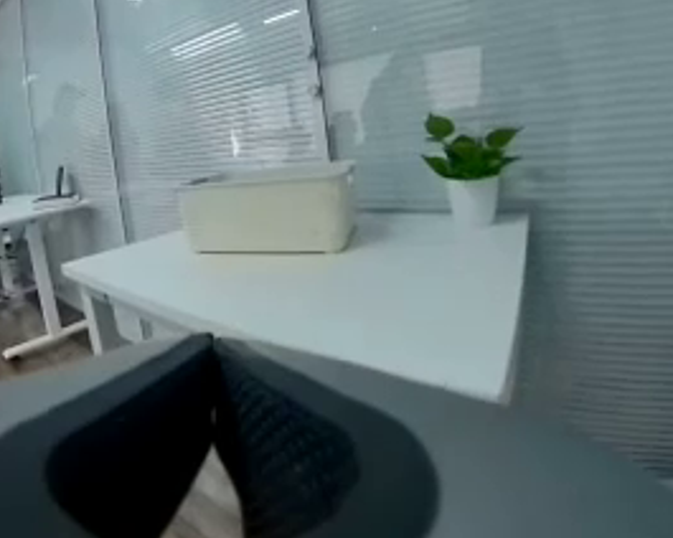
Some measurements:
Nearer to camera: the spot at (316, 156), or the spot at (257, 328)?
1. the spot at (316, 156) 2. the spot at (257, 328)
Answer: 2. the spot at (257, 328)
Nearer to camera: the spot at (237, 118), or the spot at (31, 92)?
1. the spot at (237, 118) 2. the spot at (31, 92)
Answer: 1. the spot at (237, 118)
Nearer to camera: the spot at (239, 74), or the spot at (562, 234)?
1. the spot at (562, 234) 2. the spot at (239, 74)
Answer: 1. the spot at (562, 234)
How far is the spot at (31, 92) to the spot at (237, 118)?
1. 181.0 cm 2. 68.6 cm 3. 42.2 cm 4. 111.4 cm
Answer: 1. 181.0 cm
Work out how far the spot at (257, 328) is from the spot at (239, 74).
1. 86.9 cm 2. 246.7 cm 3. 415.6 cm 4. 146.4 cm
Answer: 1. 86.9 cm
The spot at (285, 138) is how far from the camera?
1. 103.5 cm 2. 69.2 cm 3. 154.7 cm 4. 231.2 cm
Answer: 1. 103.5 cm
How far does the spot at (316, 156) sit from the spot at (562, 234)?
1. 62.2 cm 2. 102.1 cm 3. 38.0 cm
Answer: 1. 62.2 cm
